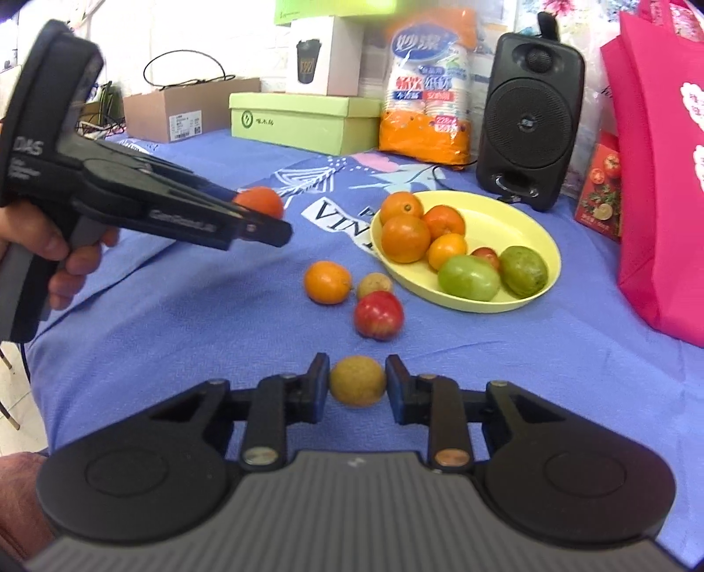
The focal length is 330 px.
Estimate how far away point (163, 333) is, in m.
0.20
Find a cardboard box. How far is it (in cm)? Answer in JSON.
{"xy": [174, 114], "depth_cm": 53.7}
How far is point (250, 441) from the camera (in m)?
0.06
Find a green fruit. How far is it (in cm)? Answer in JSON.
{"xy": [463, 276], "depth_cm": 22.8}
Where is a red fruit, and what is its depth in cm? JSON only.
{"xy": [379, 310], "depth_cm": 20.0}
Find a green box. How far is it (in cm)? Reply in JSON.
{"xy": [324, 124], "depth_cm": 45.8}
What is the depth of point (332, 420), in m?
0.16
